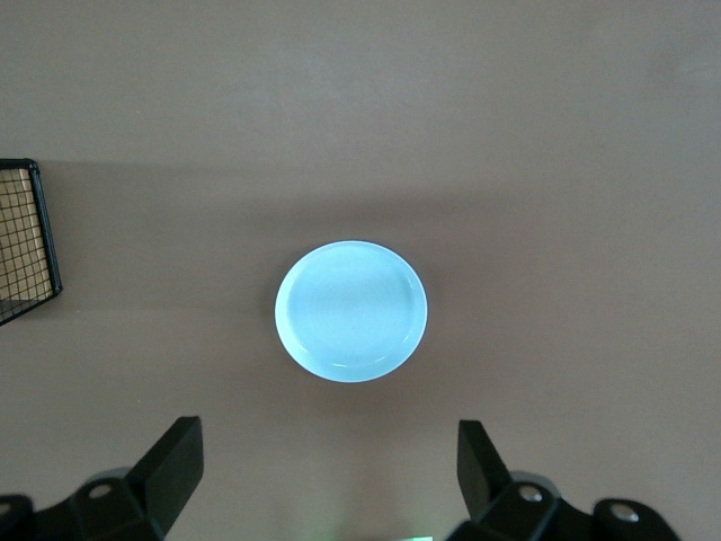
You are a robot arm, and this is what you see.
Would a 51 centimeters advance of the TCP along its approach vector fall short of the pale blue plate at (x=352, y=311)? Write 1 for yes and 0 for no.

0

